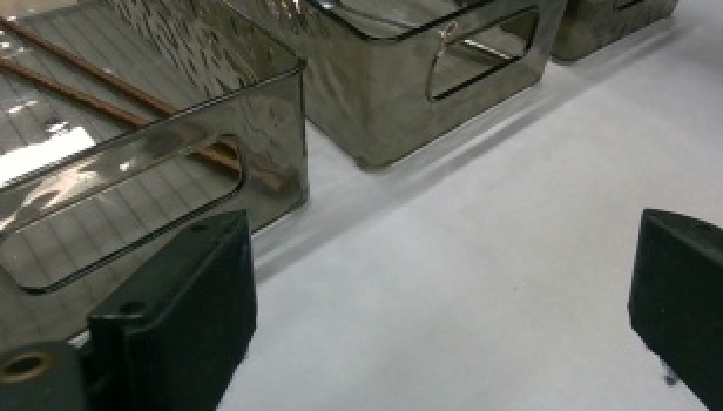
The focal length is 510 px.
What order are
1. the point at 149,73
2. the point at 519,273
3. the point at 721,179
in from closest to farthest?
1. the point at 519,273
2. the point at 721,179
3. the point at 149,73

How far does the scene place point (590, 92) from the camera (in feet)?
1.050

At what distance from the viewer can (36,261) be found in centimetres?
22.1

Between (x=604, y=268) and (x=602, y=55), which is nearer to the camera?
(x=604, y=268)

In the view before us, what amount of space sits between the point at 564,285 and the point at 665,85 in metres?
0.198

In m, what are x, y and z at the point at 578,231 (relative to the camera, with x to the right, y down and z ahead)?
(0.106, 0.013, 0.241)

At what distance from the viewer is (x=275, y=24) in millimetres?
264

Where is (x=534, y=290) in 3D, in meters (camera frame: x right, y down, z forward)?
(0.076, 0.037, 0.217)

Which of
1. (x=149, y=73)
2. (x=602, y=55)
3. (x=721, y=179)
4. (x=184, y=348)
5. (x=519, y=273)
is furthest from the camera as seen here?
(x=602, y=55)

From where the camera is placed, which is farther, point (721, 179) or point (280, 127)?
point (721, 179)

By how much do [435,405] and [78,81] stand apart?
268mm

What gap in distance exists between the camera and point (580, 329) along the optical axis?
0.205m

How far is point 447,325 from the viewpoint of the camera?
0.206m

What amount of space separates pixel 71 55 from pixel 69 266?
15.8 centimetres

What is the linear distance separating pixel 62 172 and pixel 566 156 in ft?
0.777

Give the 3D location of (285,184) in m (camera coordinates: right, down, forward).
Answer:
(-0.033, -0.009, 0.227)

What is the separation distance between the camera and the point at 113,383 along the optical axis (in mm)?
66

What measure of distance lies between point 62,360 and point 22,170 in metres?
0.232

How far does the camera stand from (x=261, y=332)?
20.3 centimetres

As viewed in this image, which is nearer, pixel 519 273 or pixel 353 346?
pixel 353 346

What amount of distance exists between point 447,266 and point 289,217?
77 millimetres

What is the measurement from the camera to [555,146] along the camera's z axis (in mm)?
283

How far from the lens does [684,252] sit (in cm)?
7.8
